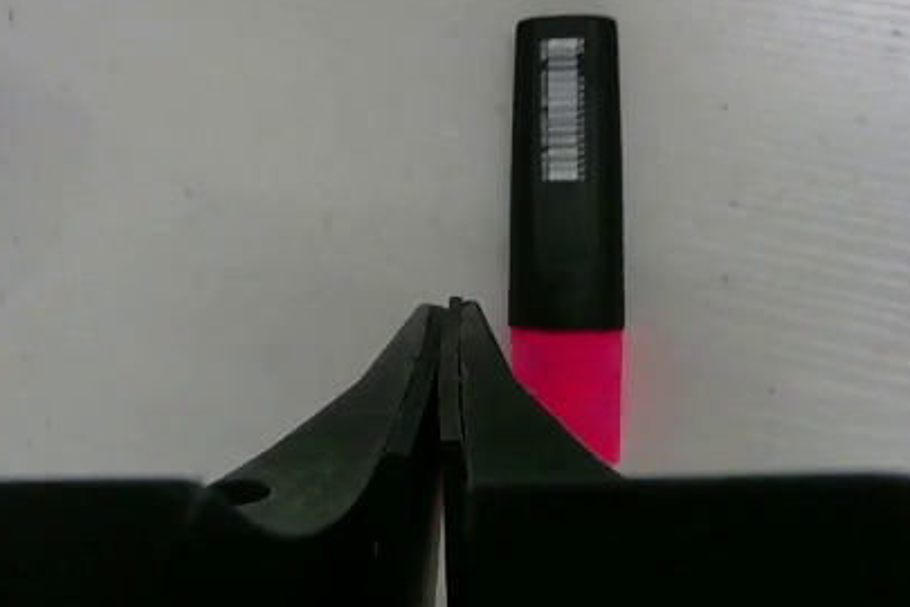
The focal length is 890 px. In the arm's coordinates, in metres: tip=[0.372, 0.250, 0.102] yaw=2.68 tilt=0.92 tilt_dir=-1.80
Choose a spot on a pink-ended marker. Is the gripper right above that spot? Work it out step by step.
Pink-ended marker: pixel (569, 284)
Where the gripper would land: (532, 293)
Offset right in the picture ≈ 0.008 m
Offset up in the picture ≈ 0.002 m
Picture right, in the arm's axes = (cos(yaw), sin(yaw)) = (cos(2.68), sin(2.68)) = (-0.895, 0.445)
Picture up, in the arm's axes = (-sin(yaw), cos(yaw)) = (-0.445, -0.895)
Move = offset right · picture right + offset up · picture up = 0.008 · (-0.895, 0.445) + 0.002 · (-0.445, -0.895) = (-0.008, 0.002) m
New position = tip + move = (0.372, 0.250) + (-0.008, 0.002) = (0.364, 0.252) m
Length of the move = √((-0.008)² + 0.002²) = 0.008 m
Lined up (within 0.02 m)? 0.008 < 0.02, so yes
